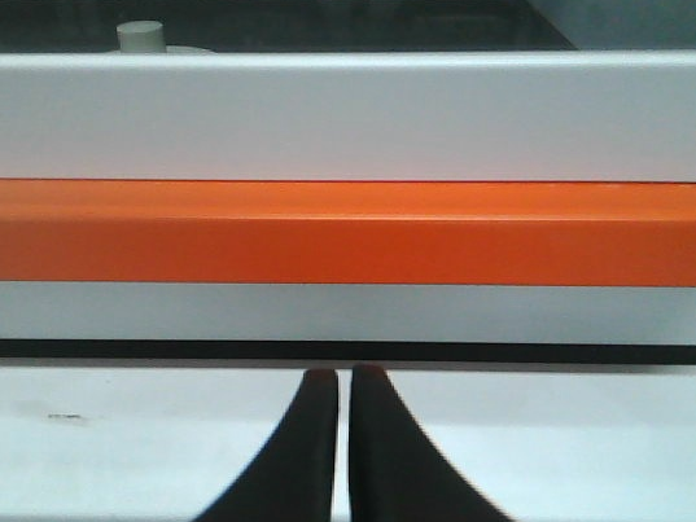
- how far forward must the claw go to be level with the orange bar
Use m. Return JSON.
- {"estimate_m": 0.08}
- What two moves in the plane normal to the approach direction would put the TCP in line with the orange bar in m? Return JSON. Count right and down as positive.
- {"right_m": -0.06, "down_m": -0.01}
